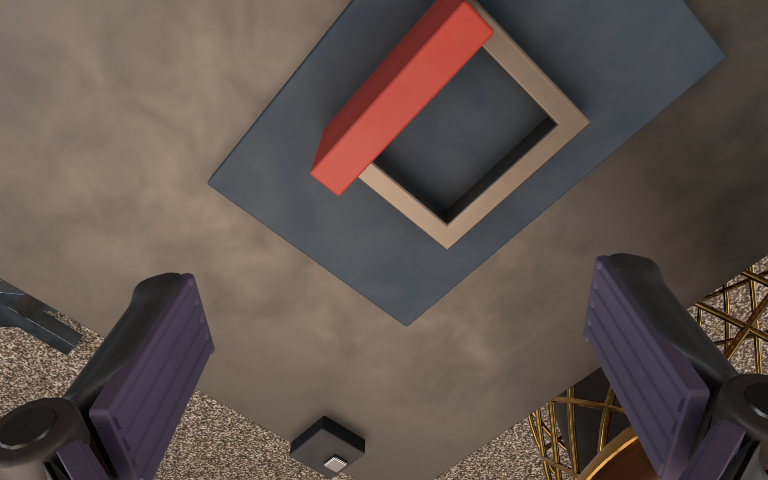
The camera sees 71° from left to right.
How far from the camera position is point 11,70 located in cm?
36.3

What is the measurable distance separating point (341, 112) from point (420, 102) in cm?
8.1

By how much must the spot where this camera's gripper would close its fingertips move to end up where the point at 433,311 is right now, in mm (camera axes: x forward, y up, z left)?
(329, -46, -40)

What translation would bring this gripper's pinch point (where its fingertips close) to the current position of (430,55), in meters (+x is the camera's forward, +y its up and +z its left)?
(0.130, 0.107, -0.020)

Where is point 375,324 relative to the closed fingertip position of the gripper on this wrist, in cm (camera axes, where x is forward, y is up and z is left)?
(33.6, -5.9, 1.0)

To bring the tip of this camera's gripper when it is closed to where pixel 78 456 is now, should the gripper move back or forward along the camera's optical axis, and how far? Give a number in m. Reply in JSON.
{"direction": "back", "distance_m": 0.050}

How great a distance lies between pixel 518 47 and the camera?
1.045 ft

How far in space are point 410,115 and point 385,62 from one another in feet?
0.209

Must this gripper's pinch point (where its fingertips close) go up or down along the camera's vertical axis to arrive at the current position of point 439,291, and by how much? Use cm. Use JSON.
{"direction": "down", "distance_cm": 2.6}

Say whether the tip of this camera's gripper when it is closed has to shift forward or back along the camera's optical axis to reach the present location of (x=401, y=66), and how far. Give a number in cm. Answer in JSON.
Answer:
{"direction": "forward", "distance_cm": 14.0}

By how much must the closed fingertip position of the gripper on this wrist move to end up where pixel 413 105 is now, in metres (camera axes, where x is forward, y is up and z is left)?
(0.142, 0.086, -0.013)

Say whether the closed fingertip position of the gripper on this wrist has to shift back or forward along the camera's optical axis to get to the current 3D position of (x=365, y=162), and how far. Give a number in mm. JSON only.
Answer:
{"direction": "forward", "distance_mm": 158}

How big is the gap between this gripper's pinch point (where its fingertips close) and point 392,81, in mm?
167

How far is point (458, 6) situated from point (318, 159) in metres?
0.108

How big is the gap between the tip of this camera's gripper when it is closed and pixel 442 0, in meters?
0.225

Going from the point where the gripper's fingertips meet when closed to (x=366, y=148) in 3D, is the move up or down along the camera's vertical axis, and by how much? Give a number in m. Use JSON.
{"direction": "up", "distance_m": 0.065}

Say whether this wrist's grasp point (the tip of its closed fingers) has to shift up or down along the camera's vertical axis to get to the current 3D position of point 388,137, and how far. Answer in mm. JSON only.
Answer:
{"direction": "up", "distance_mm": 71}

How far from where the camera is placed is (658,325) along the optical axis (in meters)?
0.103

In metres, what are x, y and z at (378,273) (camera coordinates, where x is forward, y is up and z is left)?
(0.427, -0.027, 0.004)

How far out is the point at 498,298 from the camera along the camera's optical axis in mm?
457
